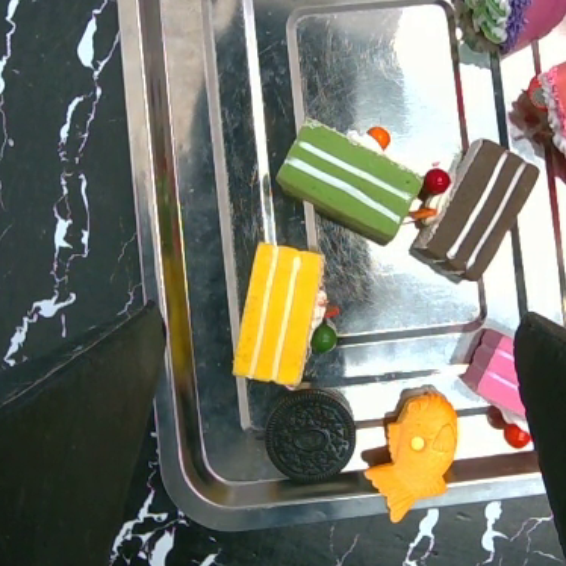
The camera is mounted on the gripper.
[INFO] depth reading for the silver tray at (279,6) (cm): 31.3
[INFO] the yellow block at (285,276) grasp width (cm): 3.2
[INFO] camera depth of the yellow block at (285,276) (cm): 27.8
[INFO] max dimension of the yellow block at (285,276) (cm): 6.2
